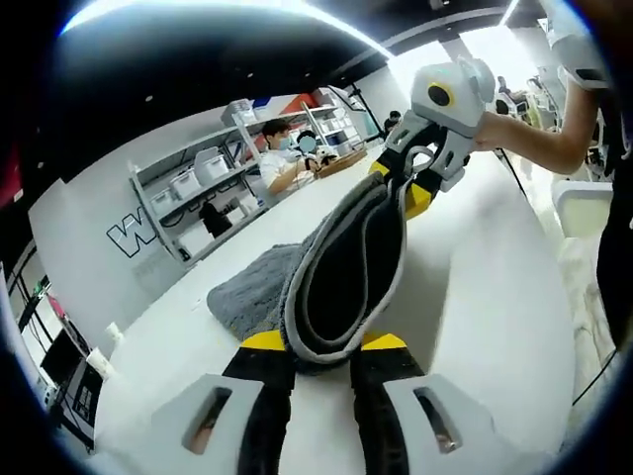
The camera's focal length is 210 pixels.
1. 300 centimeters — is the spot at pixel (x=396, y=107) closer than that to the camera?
No.
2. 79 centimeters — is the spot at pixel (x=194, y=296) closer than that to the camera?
Yes.
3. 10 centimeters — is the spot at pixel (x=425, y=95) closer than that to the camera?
No.
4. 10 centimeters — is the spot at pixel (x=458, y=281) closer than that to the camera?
No.
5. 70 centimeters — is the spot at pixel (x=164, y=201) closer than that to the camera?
No.
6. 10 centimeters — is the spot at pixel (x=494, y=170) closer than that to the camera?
No.
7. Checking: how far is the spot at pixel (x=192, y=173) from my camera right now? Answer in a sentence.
The depth is 185.1 centimeters.
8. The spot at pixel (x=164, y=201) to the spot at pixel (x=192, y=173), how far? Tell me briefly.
Around 43.4 centimeters.
